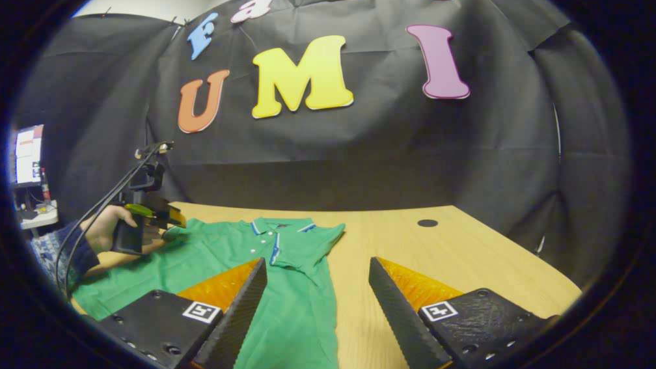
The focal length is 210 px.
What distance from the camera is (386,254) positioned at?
365 mm

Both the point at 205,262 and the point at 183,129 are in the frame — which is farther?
the point at 183,129

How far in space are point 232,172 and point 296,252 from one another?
465 millimetres

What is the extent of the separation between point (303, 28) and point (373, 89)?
1.401 feet

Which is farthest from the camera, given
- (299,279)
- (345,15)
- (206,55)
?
(206,55)

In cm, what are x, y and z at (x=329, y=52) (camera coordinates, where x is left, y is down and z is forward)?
(-1.2, -50.1, 56.9)

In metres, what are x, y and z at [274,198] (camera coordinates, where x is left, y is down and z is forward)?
(0.180, 0.054, 0.694)

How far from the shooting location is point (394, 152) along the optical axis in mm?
579

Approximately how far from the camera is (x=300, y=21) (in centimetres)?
58.3

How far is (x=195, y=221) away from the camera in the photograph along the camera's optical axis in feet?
1.701

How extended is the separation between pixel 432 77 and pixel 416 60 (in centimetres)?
8.3

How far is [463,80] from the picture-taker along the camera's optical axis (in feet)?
1.499

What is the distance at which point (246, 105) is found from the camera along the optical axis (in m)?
0.659

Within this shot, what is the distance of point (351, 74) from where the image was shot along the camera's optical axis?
561 mm

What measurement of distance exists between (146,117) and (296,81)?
87.4cm

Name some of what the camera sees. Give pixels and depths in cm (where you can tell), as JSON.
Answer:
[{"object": "cable", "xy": [95, 217]}, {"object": "shirt", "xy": [289, 315], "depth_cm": 21.1}, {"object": "screen", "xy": [28, 156]}]

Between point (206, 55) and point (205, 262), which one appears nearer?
point (205, 262)

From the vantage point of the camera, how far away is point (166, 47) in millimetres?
709
